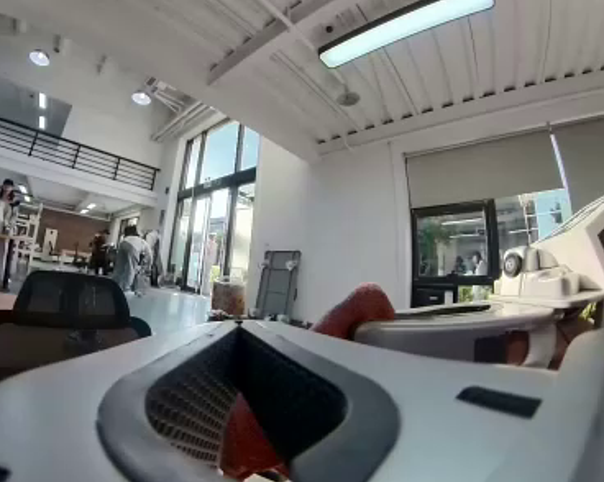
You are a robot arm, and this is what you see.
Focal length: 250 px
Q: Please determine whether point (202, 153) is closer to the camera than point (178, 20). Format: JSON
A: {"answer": false}
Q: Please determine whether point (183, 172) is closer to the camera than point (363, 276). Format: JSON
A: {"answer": false}
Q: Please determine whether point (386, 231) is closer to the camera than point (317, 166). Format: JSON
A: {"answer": true}
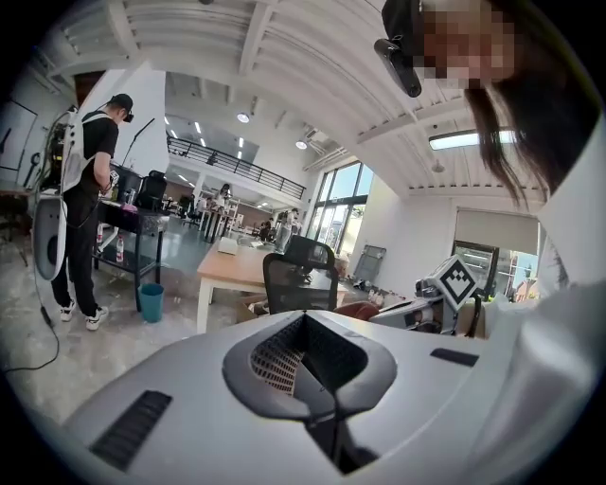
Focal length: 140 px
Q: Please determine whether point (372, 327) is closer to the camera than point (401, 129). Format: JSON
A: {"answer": true}
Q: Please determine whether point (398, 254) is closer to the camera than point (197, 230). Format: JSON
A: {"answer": true}
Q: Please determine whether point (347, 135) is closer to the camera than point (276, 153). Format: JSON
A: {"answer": true}
